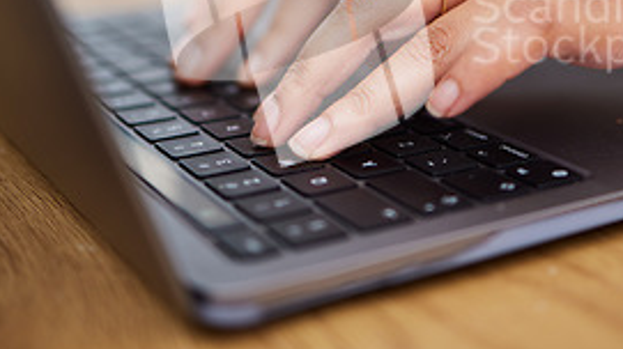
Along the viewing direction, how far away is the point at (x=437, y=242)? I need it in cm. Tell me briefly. I'd say 37.9 cm.
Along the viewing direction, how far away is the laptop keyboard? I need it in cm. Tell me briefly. I'd say 42.1 cm.
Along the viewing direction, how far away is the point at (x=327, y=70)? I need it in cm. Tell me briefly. I'd say 45.6 cm.
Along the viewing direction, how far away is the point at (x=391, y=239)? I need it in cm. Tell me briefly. I'd say 37.9 cm.
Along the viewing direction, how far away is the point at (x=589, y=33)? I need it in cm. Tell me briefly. I'd say 47.7 cm.
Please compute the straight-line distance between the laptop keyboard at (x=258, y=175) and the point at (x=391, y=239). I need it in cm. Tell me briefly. approx 5.9 cm
